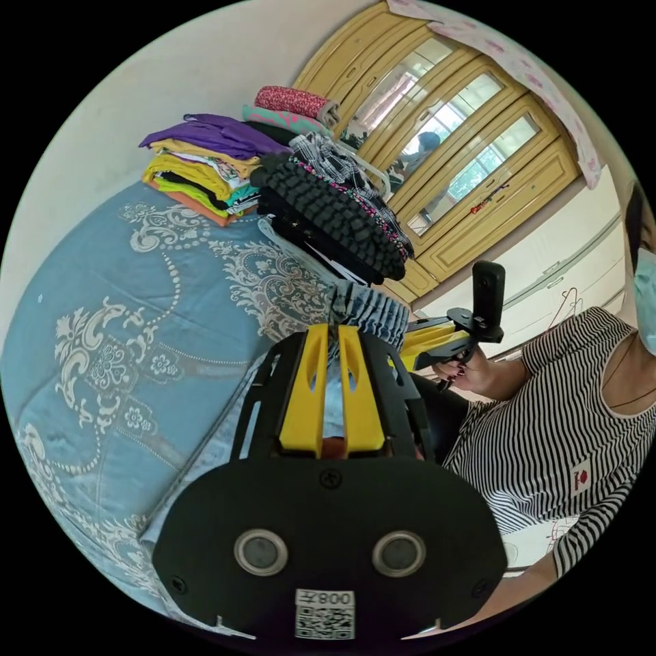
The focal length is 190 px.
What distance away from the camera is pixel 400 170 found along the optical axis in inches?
39.76

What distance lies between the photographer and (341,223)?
40.3 centimetres

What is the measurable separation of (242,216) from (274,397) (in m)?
0.67

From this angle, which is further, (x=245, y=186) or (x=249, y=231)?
(x=249, y=231)

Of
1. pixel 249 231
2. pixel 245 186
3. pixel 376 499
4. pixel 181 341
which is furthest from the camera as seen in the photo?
pixel 249 231

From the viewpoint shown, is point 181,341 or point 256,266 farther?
point 256,266

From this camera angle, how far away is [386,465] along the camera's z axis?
50 mm

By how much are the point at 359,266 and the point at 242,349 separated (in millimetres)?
375

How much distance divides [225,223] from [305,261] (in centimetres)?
27.9

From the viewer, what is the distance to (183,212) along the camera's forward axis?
0.42m

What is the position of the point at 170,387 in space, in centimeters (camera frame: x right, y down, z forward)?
(-30.2, 10.0, 27.5)

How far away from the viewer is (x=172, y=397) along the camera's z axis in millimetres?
271

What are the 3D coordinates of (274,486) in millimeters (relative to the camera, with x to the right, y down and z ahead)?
(-17, 44, 44)

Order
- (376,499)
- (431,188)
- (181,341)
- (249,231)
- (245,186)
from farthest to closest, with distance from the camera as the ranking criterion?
(431,188) > (249,231) > (245,186) > (181,341) > (376,499)

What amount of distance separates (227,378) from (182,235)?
0.42m

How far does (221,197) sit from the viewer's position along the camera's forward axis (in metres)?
0.38

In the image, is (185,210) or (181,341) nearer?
(181,341)

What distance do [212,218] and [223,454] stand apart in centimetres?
60.7

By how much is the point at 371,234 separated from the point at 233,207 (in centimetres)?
39.9

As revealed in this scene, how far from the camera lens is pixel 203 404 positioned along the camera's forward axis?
0.30 meters

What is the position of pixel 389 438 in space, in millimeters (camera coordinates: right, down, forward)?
(21, 38, 62)

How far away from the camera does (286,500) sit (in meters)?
0.04

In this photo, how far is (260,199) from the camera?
1.431ft
